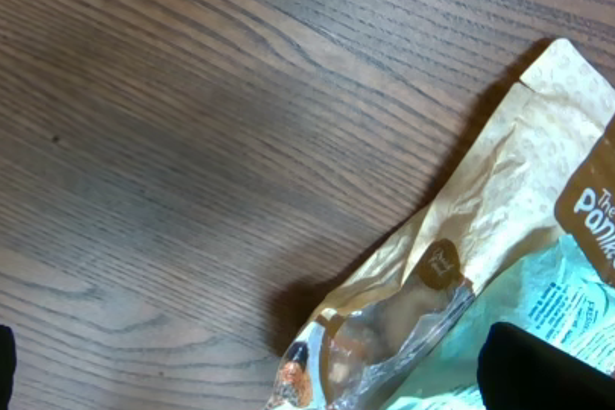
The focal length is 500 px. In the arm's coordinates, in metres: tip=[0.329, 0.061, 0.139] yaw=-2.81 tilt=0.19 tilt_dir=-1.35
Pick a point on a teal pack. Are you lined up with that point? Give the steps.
Teal pack: at (548, 296)
Where the gripper would land: (233, 160)
Gap right in the image ≈ 0.128 m
Gap up in the image ≈ -0.043 m
Image right, in the arm's axes = (cos(yaw), sin(yaw)) = (cos(-2.81), sin(-2.81)) = (-0.946, -0.326)
Image up, in the arm's axes = (-sin(yaw), cos(yaw)) = (0.326, -0.946)
Move = gap right × image right + gap up × image up = 0.128 × (-0.946, -0.326) + (-0.043) × (0.326, -0.946) = (-0.135, -0.001) m
New position = tip + move = (0.329, 0.061) + (-0.135, -0.001) = (0.194, 0.060) m
Length of the move = √((-0.135)² + (-0.001)²) = 0.135 m
Lined up (within 0.02 m)? 0.135 ≥ 0.02, so no
